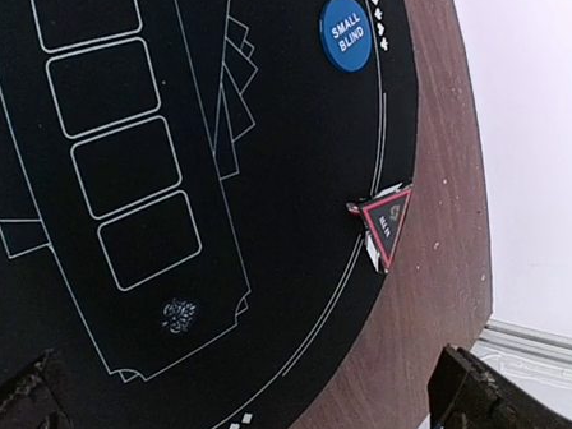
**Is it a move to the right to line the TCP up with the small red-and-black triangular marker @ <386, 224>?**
Yes.

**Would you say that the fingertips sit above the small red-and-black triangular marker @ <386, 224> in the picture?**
No.

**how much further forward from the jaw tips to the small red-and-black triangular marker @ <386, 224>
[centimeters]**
It's 17.9 cm.

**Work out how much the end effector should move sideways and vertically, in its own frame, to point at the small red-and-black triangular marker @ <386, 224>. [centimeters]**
It's 9.3 cm right and 7.3 cm down in the gripper's frame.

